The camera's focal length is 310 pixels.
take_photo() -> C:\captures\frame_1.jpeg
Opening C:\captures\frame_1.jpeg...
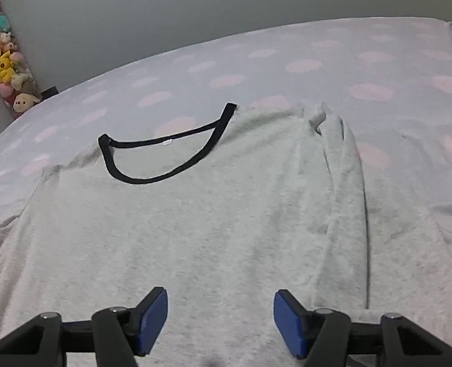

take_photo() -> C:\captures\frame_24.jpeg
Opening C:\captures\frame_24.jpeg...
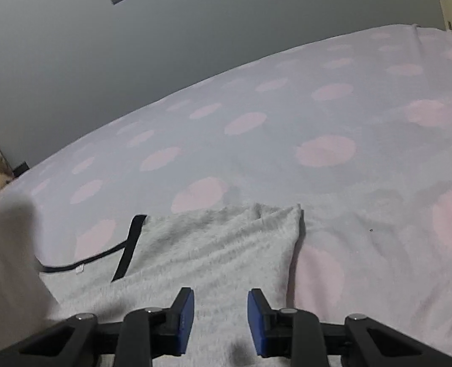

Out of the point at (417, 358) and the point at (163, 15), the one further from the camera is the point at (163, 15).
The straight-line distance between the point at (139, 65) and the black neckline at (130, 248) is 150.1 cm.
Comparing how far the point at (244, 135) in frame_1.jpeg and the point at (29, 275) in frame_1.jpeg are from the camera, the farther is the point at (244, 135) in frame_1.jpeg.
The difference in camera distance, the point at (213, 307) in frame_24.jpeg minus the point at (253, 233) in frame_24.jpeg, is -5.0 cm.
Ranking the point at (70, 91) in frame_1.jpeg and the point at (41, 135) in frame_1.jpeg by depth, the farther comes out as the point at (70, 91) in frame_1.jpeg.
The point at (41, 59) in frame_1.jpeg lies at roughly 175.2 cm from the camera.
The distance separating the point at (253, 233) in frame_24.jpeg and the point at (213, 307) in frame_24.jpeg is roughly 7.6 cm.
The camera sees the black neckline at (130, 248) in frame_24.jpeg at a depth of 29.5 cm.
